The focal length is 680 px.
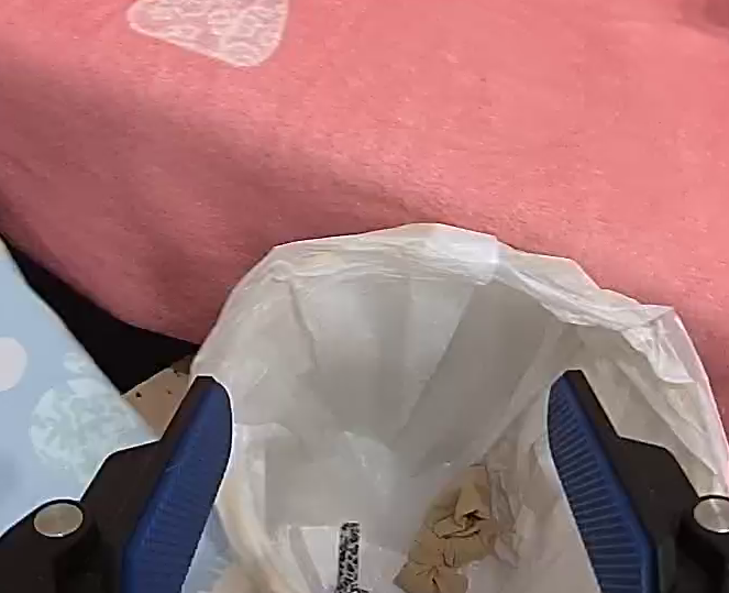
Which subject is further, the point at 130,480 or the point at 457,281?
the point at 457,281

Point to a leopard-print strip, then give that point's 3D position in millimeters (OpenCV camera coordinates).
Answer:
[354,589], at (-8, 213, 459)

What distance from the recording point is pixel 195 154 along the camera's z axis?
15.51 inches

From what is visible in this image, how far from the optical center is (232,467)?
0.884 feet

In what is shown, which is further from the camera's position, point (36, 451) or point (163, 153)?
point (163, 153)

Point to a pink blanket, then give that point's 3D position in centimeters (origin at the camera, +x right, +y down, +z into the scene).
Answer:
[385, 66], at (1.3, -14.9, 42.2)

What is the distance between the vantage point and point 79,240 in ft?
1.576

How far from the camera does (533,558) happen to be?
432 millimetres

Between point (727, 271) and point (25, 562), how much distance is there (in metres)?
0.393

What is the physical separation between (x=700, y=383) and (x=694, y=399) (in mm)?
14

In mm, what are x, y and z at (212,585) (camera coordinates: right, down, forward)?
(-61, 118, 252)

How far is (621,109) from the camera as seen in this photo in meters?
0.442

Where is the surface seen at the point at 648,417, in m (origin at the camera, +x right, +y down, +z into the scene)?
(0.154, 0.070, 0.345)

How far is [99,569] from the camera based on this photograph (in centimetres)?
7.9

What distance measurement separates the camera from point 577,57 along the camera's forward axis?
0.474m

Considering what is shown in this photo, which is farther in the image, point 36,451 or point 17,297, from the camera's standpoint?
point 17,297

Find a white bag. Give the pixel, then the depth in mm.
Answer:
(649, 363), 339 mm

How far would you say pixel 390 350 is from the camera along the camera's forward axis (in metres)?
0.419

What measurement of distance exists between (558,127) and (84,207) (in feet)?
1.099

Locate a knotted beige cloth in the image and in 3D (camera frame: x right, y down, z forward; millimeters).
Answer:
[456, 539], at (66, 179, 471)

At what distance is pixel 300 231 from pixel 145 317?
17.2cm
